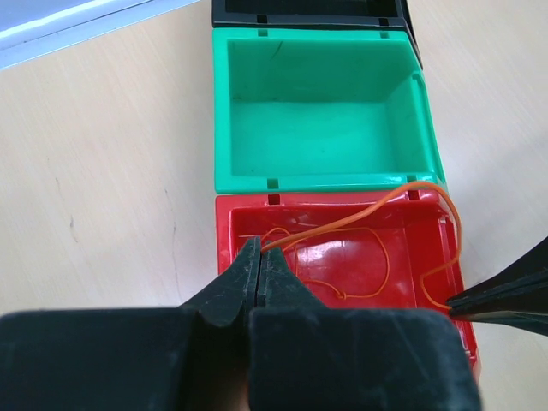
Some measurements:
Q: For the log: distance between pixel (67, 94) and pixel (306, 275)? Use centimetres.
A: ~25.7 cm
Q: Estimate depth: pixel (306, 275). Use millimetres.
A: ~267 mm
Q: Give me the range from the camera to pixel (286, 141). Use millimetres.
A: ~295 mm
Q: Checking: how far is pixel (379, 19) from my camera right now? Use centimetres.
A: ~24.2 cm
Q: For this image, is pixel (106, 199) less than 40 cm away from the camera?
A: yes
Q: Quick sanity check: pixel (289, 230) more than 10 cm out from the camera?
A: yes
